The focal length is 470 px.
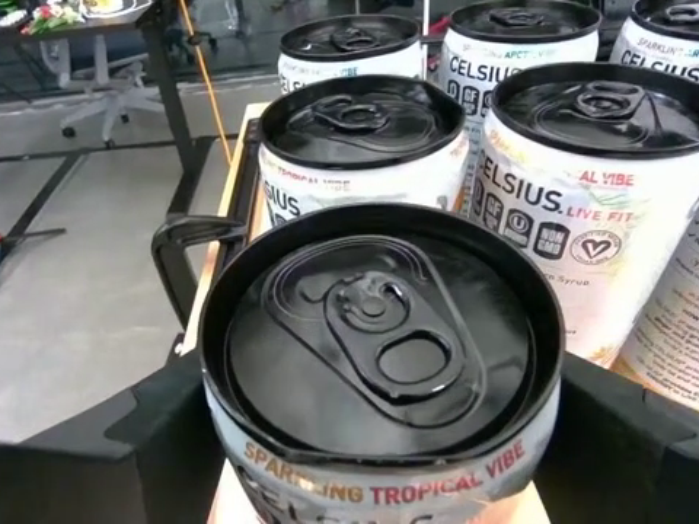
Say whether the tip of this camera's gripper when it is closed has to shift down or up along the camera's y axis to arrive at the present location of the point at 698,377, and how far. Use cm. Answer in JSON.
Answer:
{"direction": "down", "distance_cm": 2.0}

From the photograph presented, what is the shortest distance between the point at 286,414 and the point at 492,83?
147 mm

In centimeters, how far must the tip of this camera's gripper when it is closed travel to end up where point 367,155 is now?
4.6

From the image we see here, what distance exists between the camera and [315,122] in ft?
0.41

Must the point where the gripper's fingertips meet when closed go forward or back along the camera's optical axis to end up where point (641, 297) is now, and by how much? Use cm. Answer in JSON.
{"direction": "forward", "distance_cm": 2.5}

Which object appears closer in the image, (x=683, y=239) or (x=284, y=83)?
(x=683, y=239)

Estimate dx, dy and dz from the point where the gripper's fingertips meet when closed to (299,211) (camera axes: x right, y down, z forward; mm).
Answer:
(-16, -33, 7)

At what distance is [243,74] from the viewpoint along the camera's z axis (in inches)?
122.45

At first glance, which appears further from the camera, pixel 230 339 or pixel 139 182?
pixel 139 182

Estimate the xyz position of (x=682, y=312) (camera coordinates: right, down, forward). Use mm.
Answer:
(110, 17, 161)

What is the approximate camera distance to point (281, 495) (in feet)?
0.22

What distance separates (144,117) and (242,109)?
58.0cm

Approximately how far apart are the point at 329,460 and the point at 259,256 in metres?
0.04

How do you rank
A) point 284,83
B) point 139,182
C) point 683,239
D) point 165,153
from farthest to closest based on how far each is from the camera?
point 165,153
point 139,182
point 284,83
point 683,239

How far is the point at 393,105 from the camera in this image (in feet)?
0.43

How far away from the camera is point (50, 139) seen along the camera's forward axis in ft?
8.39

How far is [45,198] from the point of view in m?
2.09

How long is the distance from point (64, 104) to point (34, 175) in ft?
2.58

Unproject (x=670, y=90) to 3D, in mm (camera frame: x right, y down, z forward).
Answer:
(82, -44, 125)

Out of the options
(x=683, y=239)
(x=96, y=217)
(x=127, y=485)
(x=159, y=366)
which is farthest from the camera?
(x=96, y=217)

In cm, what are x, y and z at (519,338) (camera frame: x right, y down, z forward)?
(2.8, 1.3, 8.1)

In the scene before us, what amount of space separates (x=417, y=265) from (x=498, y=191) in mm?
50

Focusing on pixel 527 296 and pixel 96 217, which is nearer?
pixel 527 296

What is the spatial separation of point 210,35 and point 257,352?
3.85 metres

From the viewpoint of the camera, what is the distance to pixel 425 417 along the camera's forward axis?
70mm

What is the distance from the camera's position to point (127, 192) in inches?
81.86

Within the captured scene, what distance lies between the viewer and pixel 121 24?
145.8cm
